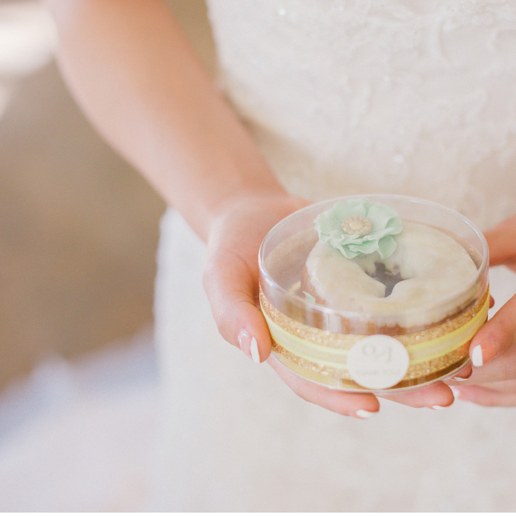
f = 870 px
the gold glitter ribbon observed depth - 36.4 cm
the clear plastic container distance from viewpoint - 35.3 cm
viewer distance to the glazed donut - 37.8 cm
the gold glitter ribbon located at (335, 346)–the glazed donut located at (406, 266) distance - 4.7 cm
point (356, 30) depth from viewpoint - 48.0 cm
